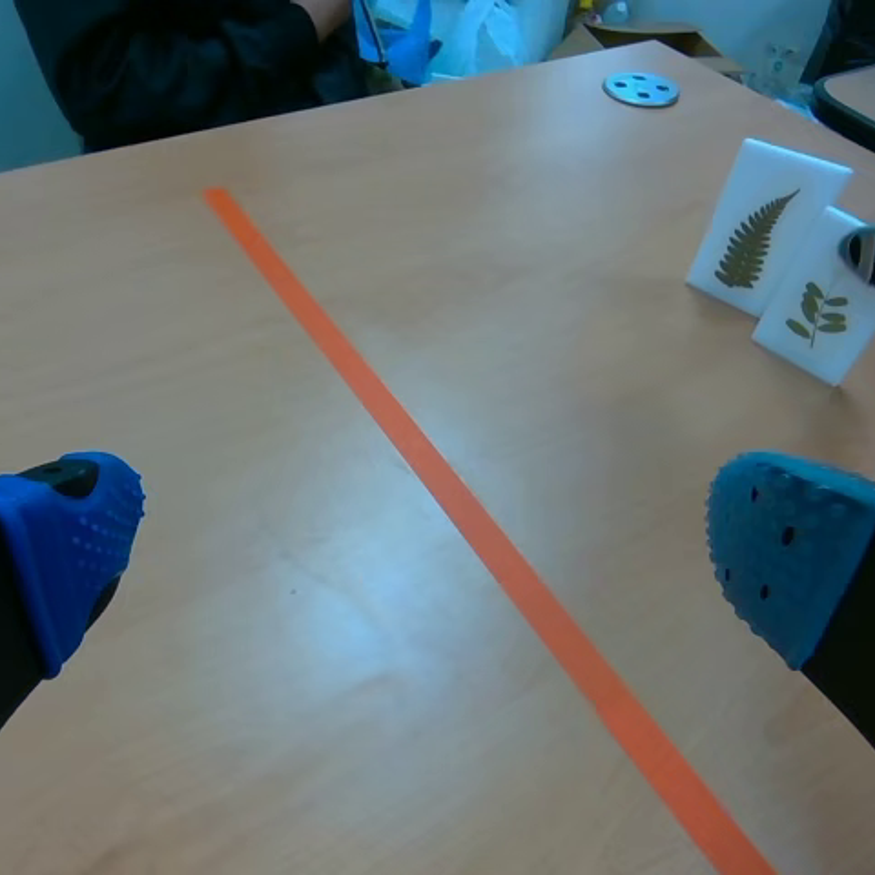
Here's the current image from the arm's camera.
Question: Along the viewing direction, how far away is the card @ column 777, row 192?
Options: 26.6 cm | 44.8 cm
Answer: 44.8 cm

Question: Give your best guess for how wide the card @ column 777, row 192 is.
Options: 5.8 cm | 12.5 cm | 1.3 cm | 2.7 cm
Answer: 5.8 cm

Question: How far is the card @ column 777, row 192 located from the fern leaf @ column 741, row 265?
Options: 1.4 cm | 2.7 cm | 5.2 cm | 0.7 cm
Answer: 5.2 cm

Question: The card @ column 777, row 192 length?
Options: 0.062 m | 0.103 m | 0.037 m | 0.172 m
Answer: 0.103 m

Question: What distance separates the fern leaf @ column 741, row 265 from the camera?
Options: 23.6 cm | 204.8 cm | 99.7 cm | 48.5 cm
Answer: 48.5 cm

